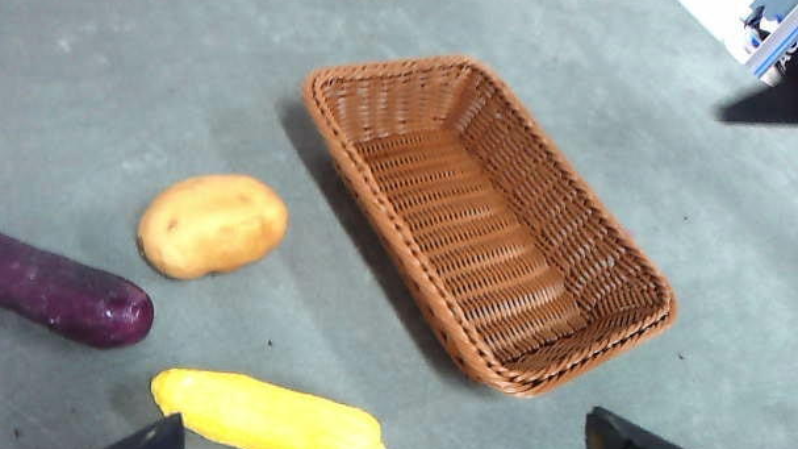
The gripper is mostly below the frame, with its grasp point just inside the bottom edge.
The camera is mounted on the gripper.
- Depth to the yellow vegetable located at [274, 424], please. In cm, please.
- It's about 32.2 cm away.
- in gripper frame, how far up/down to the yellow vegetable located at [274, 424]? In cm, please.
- You'd move 9.9 cm down.
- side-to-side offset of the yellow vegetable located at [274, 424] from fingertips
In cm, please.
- Approximately 6.1 cm left.
